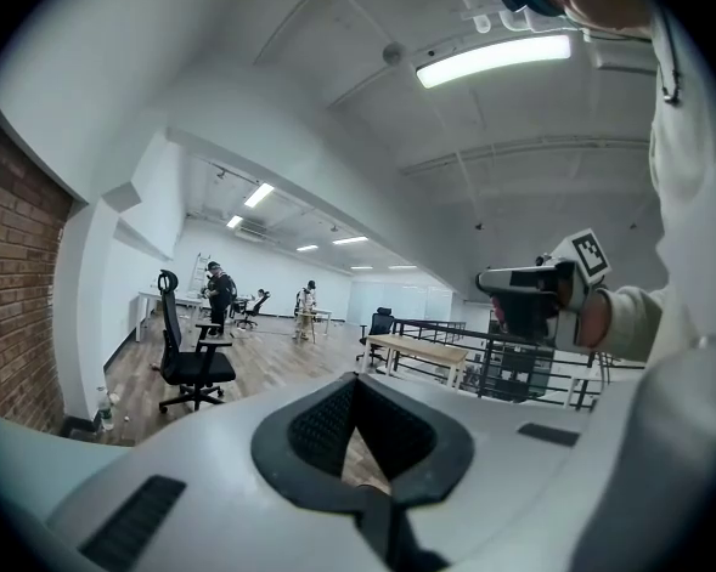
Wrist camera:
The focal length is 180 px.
**Question:** Estimate the camera's range to the point at (278, 208). (in cm) Use a full sentence.
**Answer:** In this image, the depth of the point at (278, 208) is roughly 479 centimeters.

**Question:** Is the point at (373, 339) more remote from the camera than the point at (332, 194)? Write 1 for yes and 0 for no.
**Answer:** 1

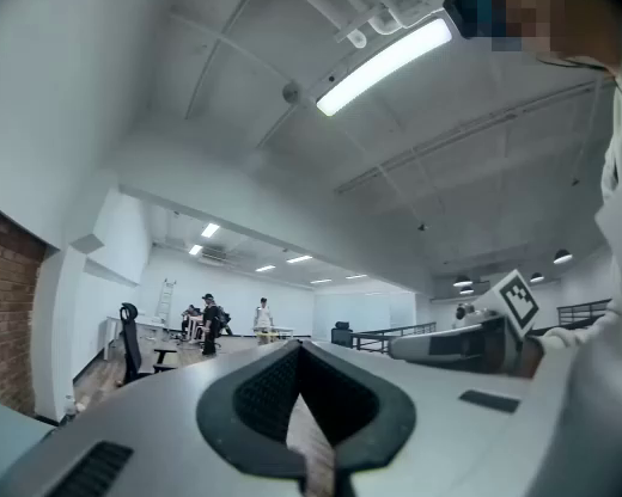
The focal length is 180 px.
**Question:** Estimate the camera's range to the point at (134, 191). (in cm) Use a full sentence.
**Answer:** In this image, the depth of the point at (134, 191) is roughly 125 centimeters.

**Question:** Is the point at (264, 173) more remote from the camera than the point at (280, 89)? Write 1 for yes and 0 for no.
**Answer:** 1

